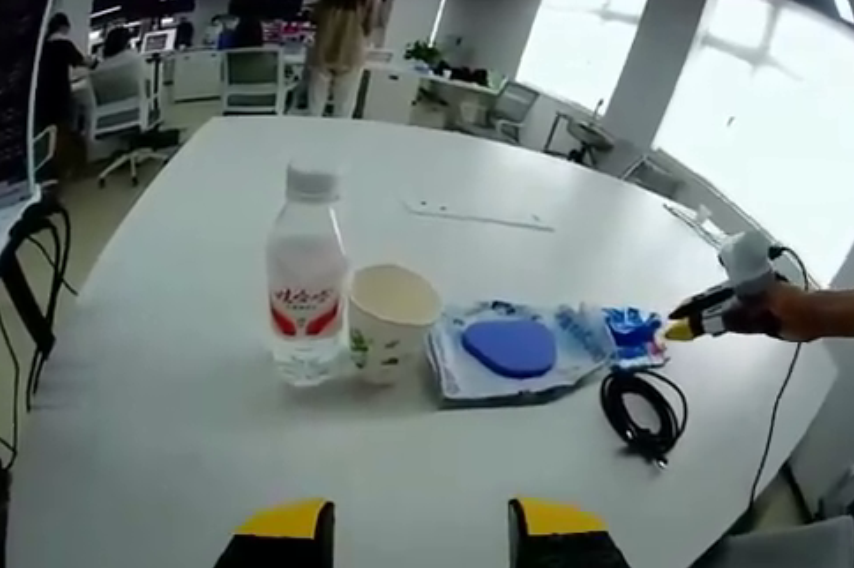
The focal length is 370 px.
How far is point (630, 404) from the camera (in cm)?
36.4
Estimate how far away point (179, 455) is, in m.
0.221
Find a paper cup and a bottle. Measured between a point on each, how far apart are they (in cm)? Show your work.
Paper cup: pixel (394, 306), depth ≈ 30.8 cm
Bottle: pixel (307, 263), depth ≈ 21.2 cm
Difference in the image plane ≈ 4.8 cm
Depth difference = 30.8 - 21.2 = 9.6 cm
Straight-line distance = √(difference in the image plane² + depth difference²) = √(4.8² + 9.6²) = 10.7 cm
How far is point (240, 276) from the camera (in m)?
0.368
